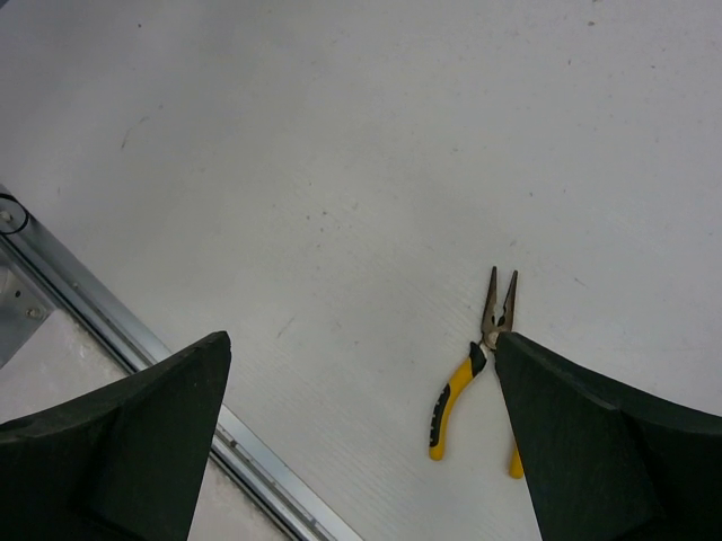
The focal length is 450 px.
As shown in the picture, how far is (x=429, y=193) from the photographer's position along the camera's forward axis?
0.401 metres

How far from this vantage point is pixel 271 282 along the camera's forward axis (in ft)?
1.316

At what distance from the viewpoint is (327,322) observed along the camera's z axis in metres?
0.386

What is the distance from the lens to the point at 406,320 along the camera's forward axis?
0.378 m

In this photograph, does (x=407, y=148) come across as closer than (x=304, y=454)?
No

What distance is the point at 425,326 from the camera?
1.231ft

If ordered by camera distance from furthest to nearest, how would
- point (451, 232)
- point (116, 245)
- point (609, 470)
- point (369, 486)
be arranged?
point (116, 245)
point (451, 232)
point (369, 486)
point (609, 470)

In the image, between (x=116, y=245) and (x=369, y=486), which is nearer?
(x=369, y=486)

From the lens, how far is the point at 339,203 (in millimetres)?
410

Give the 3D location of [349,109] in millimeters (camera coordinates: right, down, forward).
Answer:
(-17, -159, 431)

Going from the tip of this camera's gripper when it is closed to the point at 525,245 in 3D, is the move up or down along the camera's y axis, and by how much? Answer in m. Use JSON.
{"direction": "up", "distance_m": 0.048}

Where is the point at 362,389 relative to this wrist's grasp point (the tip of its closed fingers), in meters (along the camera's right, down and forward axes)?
(-0.001, 0.073, 0.221)

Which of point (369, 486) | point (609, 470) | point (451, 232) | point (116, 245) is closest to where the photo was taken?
point (609, 470)

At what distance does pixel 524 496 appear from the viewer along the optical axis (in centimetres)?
33.7

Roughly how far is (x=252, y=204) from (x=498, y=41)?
285 mm

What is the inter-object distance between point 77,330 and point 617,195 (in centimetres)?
50.2

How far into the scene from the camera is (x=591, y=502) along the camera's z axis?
86mm

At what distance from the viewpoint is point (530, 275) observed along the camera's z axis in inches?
14.70

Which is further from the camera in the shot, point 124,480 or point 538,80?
point 538,80

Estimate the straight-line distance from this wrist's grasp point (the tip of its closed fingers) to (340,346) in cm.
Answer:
23.6

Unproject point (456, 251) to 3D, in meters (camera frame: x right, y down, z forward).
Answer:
(0.078, -0.019, 0.386)

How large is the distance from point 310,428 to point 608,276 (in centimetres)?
27.8

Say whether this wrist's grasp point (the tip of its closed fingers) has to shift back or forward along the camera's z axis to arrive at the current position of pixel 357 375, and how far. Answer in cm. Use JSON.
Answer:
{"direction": "forward", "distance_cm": 22.4}

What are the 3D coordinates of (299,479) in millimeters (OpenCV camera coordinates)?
(-55, 169, 362)

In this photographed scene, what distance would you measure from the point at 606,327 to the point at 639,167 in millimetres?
145

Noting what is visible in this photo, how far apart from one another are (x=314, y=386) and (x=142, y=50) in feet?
1.338

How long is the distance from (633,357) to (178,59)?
0.523 metres
